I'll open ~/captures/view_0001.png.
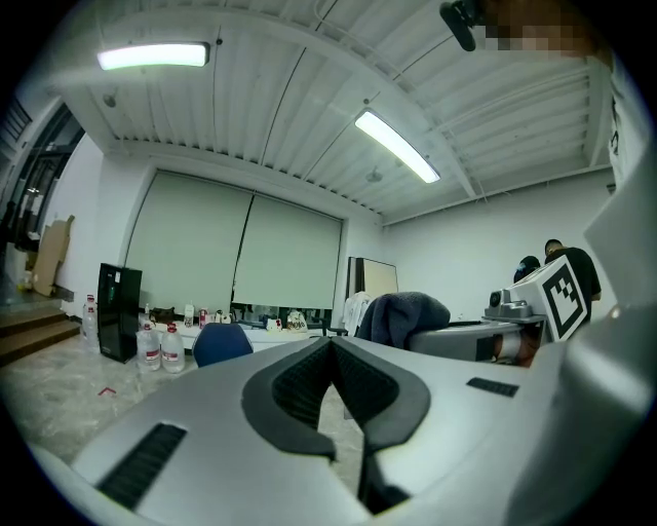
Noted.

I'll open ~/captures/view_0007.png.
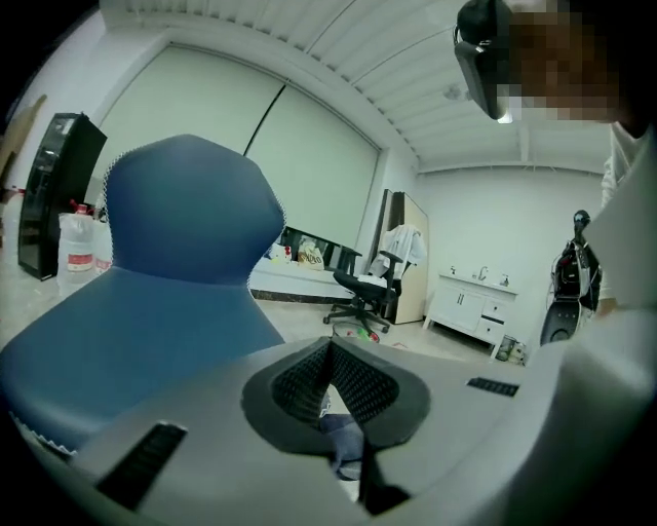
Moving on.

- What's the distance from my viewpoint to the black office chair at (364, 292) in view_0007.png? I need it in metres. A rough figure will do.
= 1.2
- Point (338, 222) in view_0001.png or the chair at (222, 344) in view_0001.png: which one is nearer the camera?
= chair at (222, 344) in view_0001.png
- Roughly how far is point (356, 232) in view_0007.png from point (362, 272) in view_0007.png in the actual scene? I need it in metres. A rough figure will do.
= 0.6
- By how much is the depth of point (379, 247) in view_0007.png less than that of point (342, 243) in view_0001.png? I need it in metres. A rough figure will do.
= 0.9
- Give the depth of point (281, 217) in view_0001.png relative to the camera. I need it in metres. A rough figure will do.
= 2.5
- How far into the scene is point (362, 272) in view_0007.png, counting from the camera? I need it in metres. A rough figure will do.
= 2.1
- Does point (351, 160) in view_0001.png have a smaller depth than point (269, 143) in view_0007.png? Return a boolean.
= False
